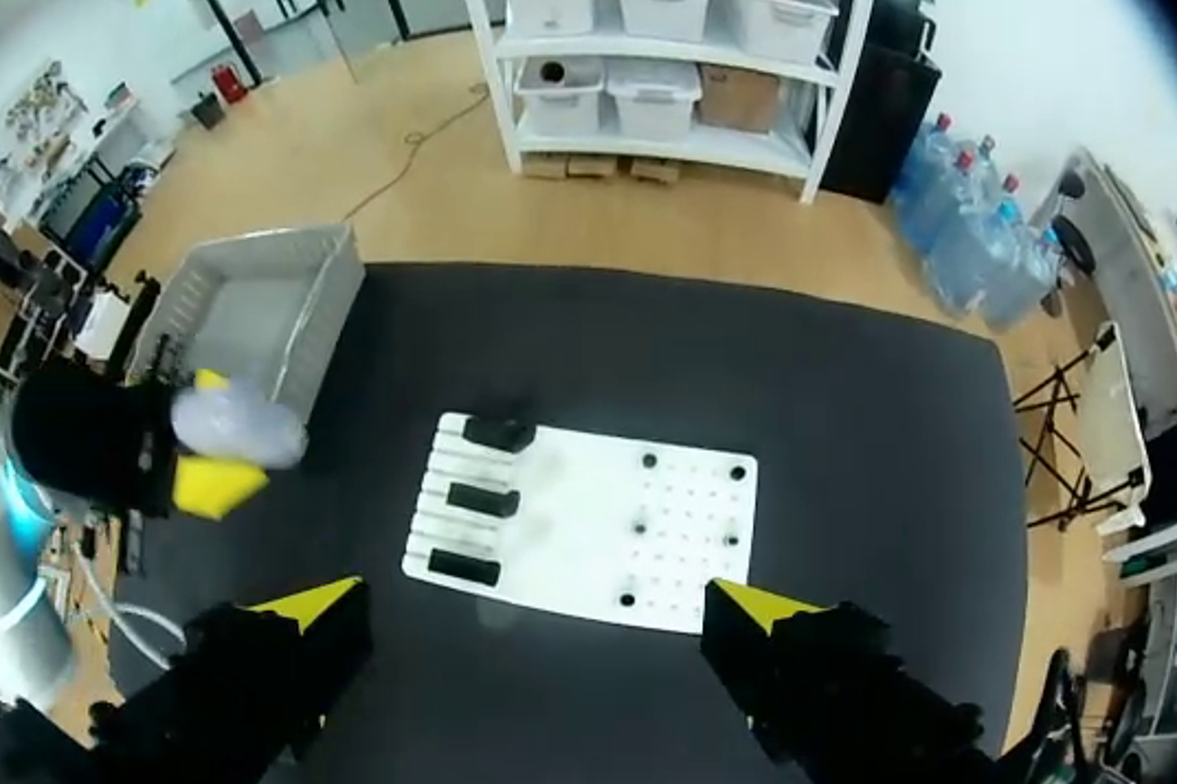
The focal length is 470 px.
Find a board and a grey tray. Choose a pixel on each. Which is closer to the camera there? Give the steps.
Board: at (681, 508), depth ~ 37.9 cm
Grey tray: at (271, 308), depth ~ 53.9 cm
Depths: 37.9 < 53.9
Answer: board
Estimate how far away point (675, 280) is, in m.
0.476
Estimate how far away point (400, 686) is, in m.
0.353
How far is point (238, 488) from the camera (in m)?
0.162
